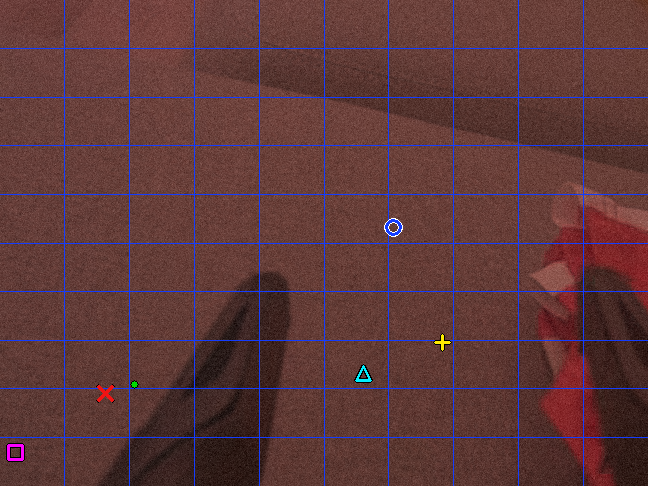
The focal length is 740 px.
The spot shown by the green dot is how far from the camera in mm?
233
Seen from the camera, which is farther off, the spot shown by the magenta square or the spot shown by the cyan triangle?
spot shown by the cyan triangle
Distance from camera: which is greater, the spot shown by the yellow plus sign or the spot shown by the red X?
spot shown by the yellow plus sign
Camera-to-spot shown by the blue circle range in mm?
324
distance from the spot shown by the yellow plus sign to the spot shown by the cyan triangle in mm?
36
